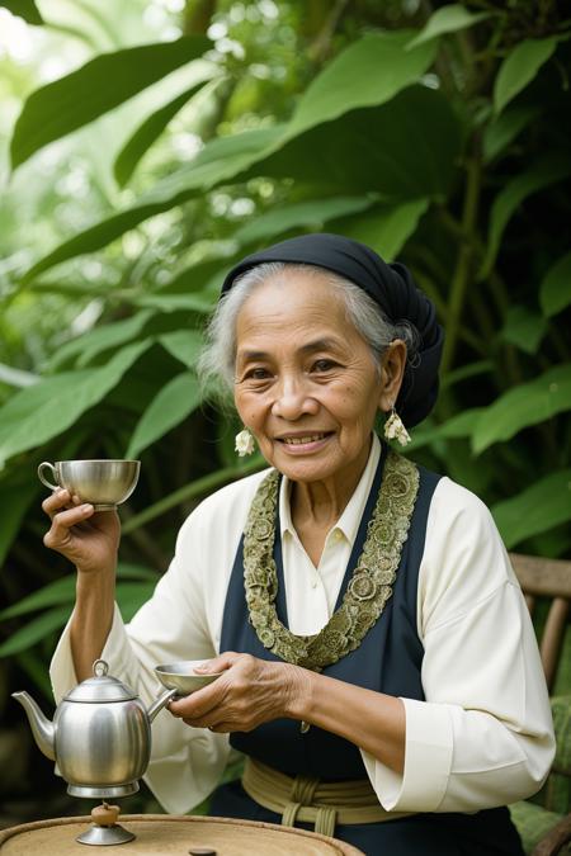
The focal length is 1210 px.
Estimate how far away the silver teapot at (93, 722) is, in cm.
158.0
